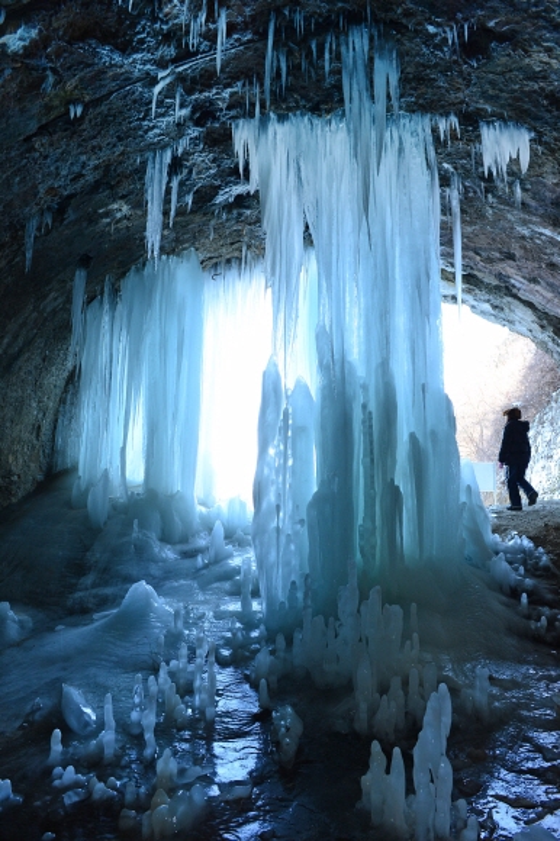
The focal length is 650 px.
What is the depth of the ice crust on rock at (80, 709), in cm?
399.2
